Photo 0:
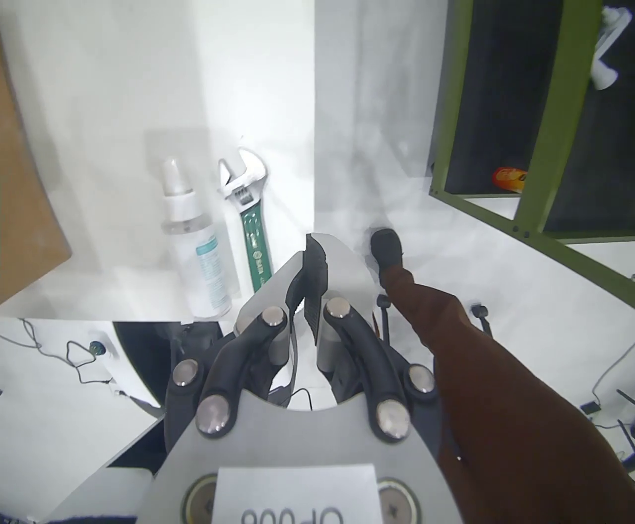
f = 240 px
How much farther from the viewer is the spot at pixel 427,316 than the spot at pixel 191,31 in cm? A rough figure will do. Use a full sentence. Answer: Subtracting the depth of the spot at pixel 191,31 from that of the spot at pixel 427,316 gives 48 cm.
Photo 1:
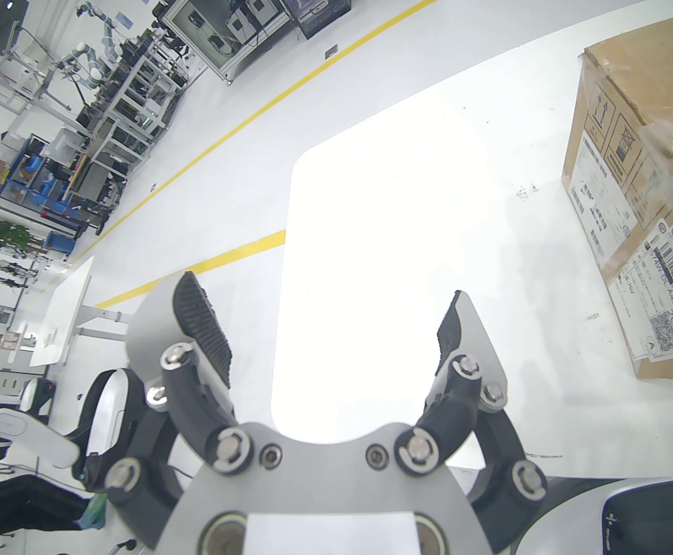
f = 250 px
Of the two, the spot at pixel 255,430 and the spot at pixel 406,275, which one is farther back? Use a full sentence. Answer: For the spot at pixel 255,430 versus the spot at pixel 406,275, the deeper object is the spot at pixel 406,275.
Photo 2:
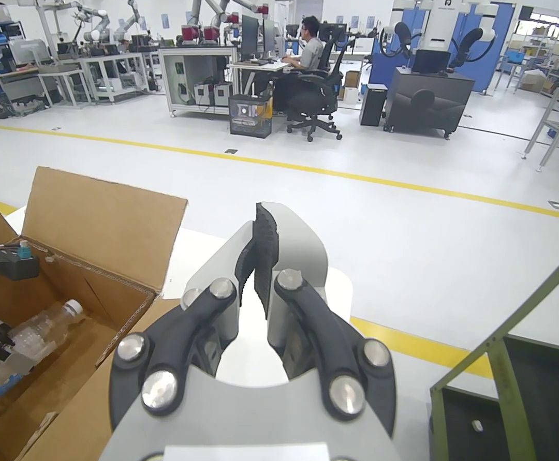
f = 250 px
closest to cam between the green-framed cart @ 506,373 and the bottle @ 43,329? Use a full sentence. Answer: Of the green-framed cart @ 506,373 and the bottle @ 43,329, the camera is closer to the bottle.
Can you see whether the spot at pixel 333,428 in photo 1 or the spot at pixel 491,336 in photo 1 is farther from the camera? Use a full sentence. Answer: Ranking the spot at pixel 333,428 in photo 1 and the spot at pixel 491,336 in photo 1 by depth, the farther comes out as the spot at pixel 333,428 in photo 1.
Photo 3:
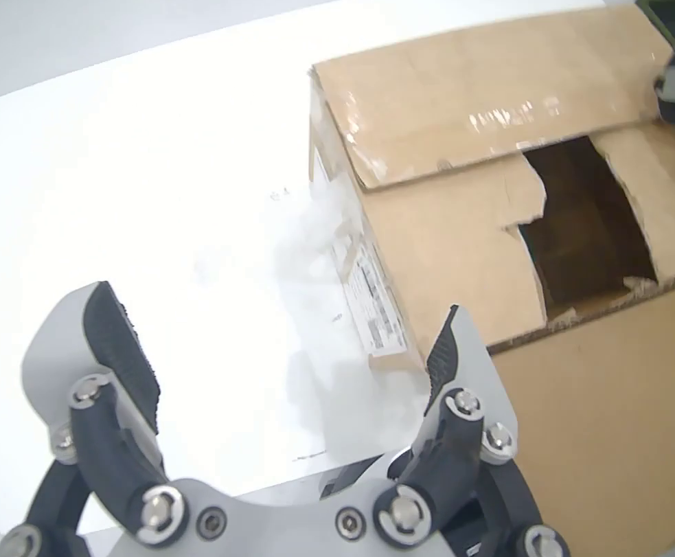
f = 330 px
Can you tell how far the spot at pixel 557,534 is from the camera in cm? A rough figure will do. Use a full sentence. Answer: In camera coordinates, the spot at pixel 557,534 has a depth of 7 cm.
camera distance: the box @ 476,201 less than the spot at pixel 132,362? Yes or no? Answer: no
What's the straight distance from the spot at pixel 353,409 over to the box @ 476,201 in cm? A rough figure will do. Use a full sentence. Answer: Between the spot at pixel 353,409 and the box @ 476,201, the distance is 23 cm.
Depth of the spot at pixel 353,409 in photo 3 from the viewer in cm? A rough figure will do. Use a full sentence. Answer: In camera coordinates, the spot at pixel 353,409 in photo 3 has a depth of 35 cm.
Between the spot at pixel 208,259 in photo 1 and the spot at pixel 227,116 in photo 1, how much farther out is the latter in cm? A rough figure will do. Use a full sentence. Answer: Along the depth axis, the spot at pixel 227,116 in photo 1 lies beyond the spot at pixel 208,259 in photo 1 by 74 cm.
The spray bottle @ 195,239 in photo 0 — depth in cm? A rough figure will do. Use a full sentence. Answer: Seen from the camera, the spray bottle @ 195,239 in photo 0 lies at a depth of 19 cm.
